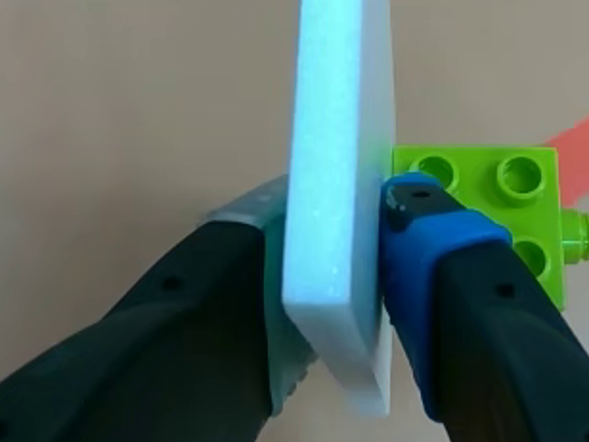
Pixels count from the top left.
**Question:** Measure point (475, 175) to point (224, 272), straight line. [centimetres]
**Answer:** About 6.4 cm.

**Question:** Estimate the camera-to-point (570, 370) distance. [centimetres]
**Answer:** About 7.2 cm.

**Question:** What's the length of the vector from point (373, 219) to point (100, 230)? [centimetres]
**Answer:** About 12.1 cm.

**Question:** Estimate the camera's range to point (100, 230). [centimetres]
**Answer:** About 21.1 cm.

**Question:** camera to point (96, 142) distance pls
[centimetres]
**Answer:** About 22.1 cm.

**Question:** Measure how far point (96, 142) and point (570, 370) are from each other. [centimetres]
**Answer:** About 17.4 cm.

